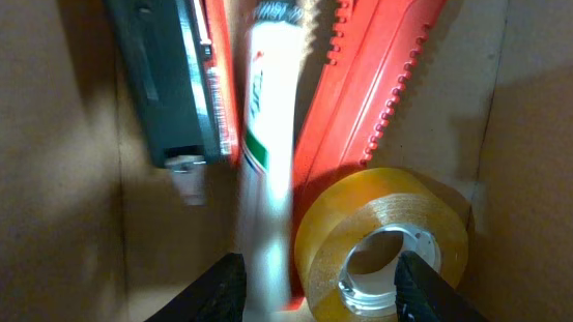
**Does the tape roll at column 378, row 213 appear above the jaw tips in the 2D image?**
yes

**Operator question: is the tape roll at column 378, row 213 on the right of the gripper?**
yes

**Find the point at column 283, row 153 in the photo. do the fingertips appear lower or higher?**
lower

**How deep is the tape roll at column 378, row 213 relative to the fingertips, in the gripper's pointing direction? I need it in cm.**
1.2 cm

